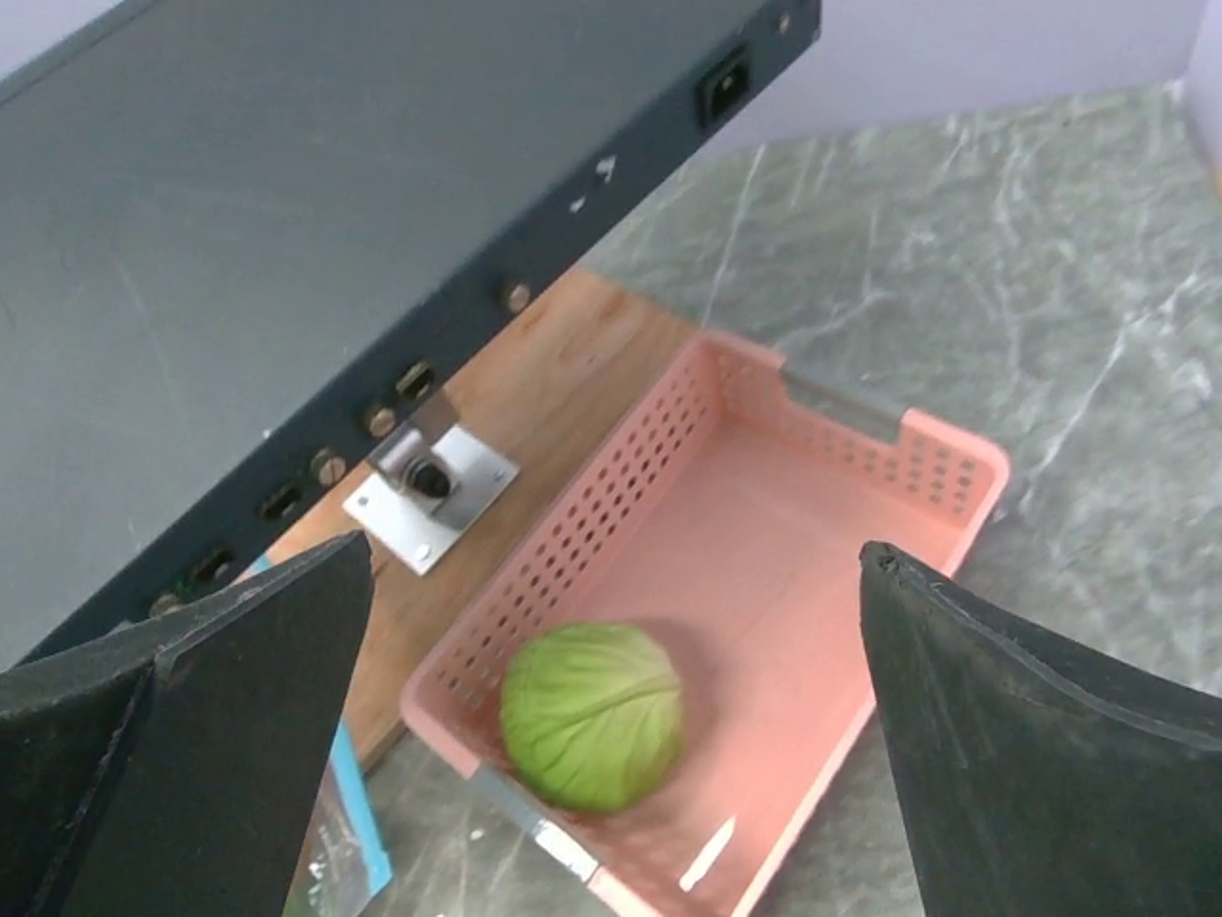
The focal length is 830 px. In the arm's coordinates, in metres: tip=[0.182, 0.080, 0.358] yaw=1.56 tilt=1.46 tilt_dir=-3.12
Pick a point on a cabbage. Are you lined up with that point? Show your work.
Cabbage: at (592, 719)
Where the gripper would land, going straight down: (793, 848)
Offset right in the image ~ -0.086 m
Offset up in the image ~ 0.049 m
Image right, in the arm's axes = (cos(yaw), sin(yaw)) = (cos(1.56), sin(1.56)) = (0.011, 1.000)
Image up, in the arm's axes = (-sin(yaw), cos(yaw)) = (-1.000, 0.011)
Move = offset right * image right + offset up * image up = -0.086 * (0.011, 1.000) + 0.049 * (-1.000, 0.011) = (-0.050, -0.085) m
New position = tip + move = (0.182, 0.080) + (-0.050, -0.085) = (0.132, -0.005) m
Length of the move = sqrt((-0.050)**2 + (-0.085)**2) = 0.099 m
Lined up (within 0.02 m)? 0.099 >= 0.02, so no
